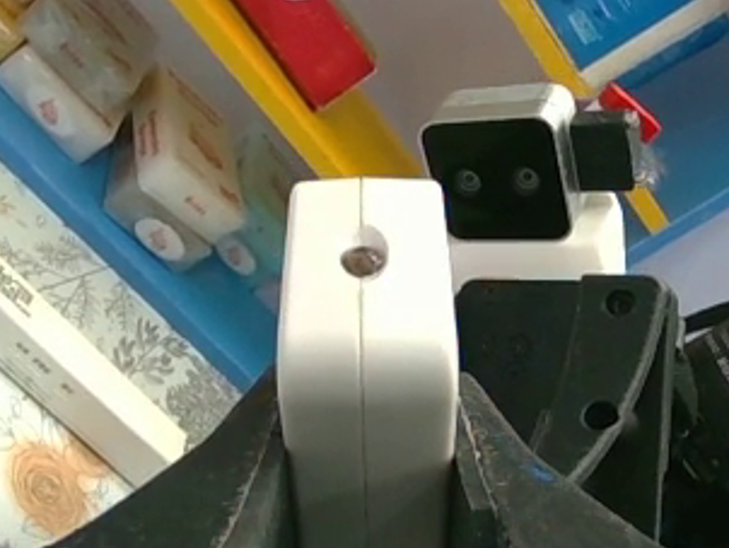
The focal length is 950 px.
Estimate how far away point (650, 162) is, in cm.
53.8
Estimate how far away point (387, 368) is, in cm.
9.8
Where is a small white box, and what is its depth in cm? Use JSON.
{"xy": [25, 336], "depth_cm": 40.9}
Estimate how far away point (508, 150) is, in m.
0.262
